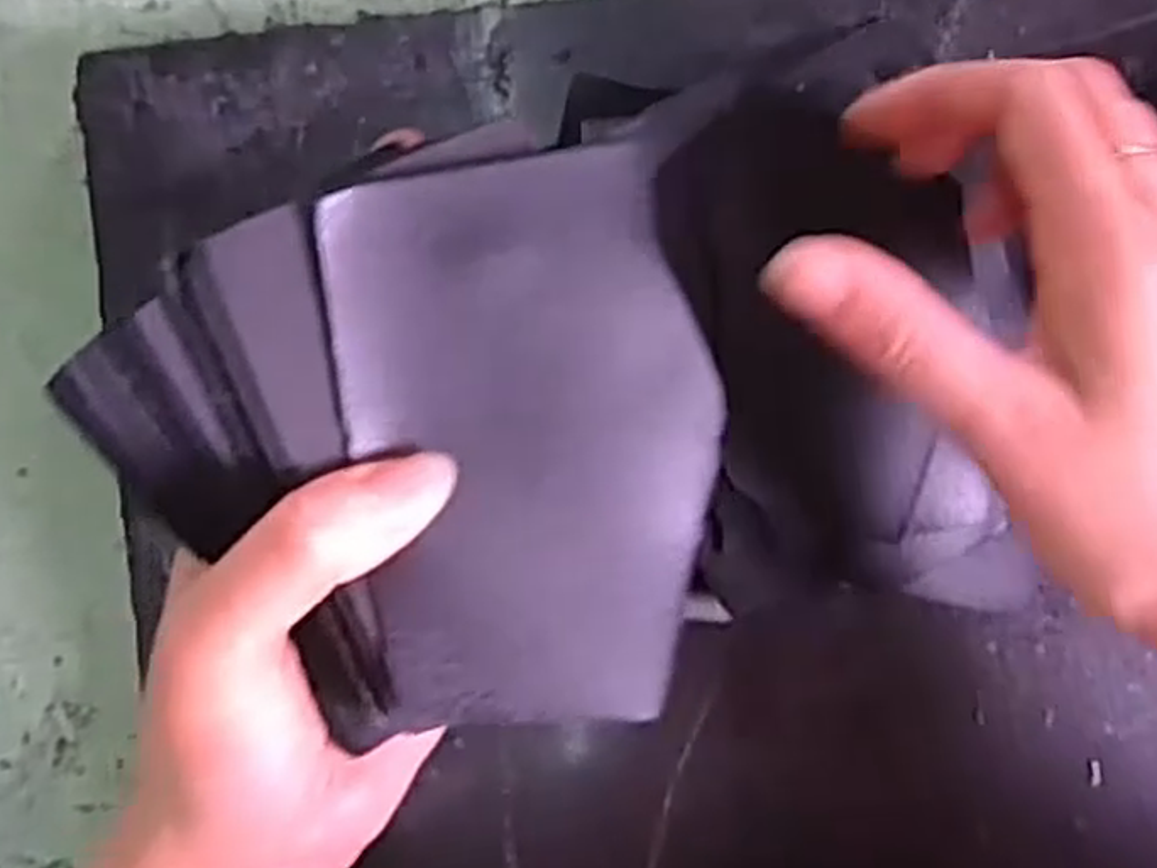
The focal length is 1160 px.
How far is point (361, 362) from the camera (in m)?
0.219
